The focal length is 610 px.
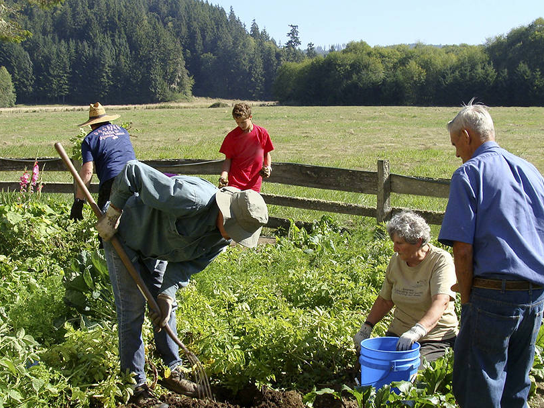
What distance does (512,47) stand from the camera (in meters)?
79.8

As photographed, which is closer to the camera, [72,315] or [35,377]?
[35,377]

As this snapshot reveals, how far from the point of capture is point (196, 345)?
4.01 m

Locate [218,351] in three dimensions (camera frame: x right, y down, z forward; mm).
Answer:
(-328, 904, 3740)

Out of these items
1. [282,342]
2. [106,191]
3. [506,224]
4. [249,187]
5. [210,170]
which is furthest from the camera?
[210,170]

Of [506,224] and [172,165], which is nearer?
[506,224]

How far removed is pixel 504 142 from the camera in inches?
943

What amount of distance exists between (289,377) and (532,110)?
2041 inches

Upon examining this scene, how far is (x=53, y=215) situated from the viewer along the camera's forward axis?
7.16 m

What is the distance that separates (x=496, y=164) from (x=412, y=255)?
1.04m

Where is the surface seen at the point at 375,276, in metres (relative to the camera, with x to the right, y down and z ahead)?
(0.92, 0.64, 5.40)

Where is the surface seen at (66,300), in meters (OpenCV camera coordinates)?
(-1.43, 0.67, 4.24)

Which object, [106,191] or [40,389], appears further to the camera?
[106,191]

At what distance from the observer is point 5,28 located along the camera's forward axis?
11174 mm

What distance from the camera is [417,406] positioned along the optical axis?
3.19 meters

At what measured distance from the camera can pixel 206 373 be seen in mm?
3837

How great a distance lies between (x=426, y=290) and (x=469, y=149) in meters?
1.13

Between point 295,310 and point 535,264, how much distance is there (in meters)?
1.94

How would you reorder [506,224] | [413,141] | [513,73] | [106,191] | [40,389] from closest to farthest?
[506,224], [40,389], [106,191], [413,141], [513,73]

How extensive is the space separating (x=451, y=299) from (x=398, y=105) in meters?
73.2

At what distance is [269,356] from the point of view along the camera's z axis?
152 inches

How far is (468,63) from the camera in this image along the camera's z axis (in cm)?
7702

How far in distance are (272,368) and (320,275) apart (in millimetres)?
1486
